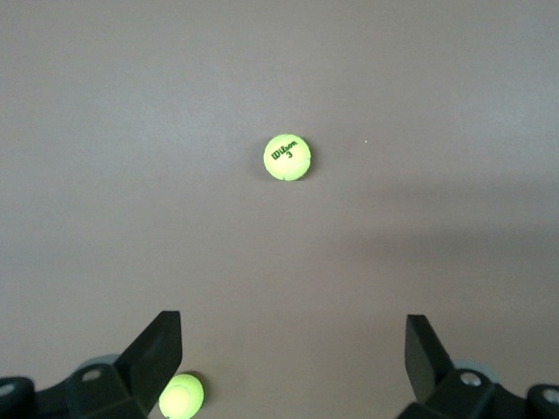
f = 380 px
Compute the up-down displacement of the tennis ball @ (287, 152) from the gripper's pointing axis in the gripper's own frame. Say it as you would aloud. Eighty-four millimetres up.
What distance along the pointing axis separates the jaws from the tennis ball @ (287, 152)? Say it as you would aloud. Three hundred eighty millimetres.
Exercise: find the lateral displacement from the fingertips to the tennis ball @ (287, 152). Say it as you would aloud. Thirty-three millimetres left.
